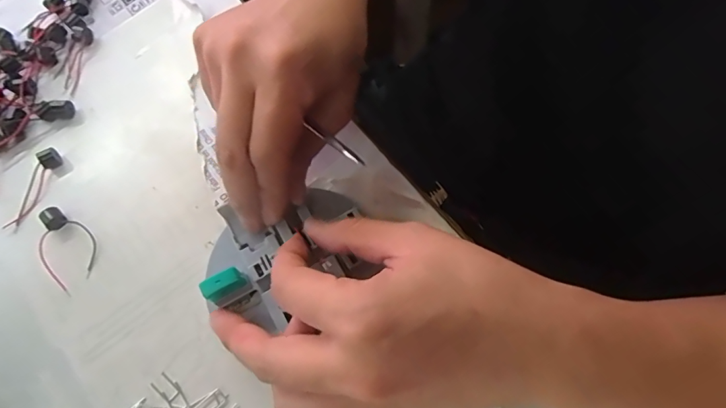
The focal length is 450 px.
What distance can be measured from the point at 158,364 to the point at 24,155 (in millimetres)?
173

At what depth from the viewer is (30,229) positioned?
0.917ft

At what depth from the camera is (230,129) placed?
21.6cm

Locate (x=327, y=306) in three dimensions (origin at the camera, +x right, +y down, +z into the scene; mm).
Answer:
(-14, 40, 174)

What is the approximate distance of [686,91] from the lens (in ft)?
0.93

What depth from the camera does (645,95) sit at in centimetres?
29.8

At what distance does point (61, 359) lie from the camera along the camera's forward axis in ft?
0.83

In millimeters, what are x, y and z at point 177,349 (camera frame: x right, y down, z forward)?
(-105, 82, 253)

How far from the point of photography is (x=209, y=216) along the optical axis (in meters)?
0.28

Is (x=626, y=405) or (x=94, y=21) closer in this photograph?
(x=626, y=405)

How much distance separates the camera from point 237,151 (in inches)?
8.62

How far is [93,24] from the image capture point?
33.6cm

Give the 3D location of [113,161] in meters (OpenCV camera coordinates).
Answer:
(-0.165, -0.028, 0.297)

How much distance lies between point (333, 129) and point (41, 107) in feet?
0.69

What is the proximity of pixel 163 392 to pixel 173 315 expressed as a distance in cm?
4.1

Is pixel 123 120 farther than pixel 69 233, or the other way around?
pixel 123 120

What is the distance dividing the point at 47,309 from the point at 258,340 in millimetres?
150

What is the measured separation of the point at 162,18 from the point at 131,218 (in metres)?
0.16

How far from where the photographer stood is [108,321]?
0.26 m

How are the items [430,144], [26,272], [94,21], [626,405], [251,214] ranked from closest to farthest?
[626,405]
[251,214]
[26,272]
[94,21]
[430,144]

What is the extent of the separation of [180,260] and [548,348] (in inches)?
8.19

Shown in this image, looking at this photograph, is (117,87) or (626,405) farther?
(117,87)

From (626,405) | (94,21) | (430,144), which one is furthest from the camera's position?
(430,144)
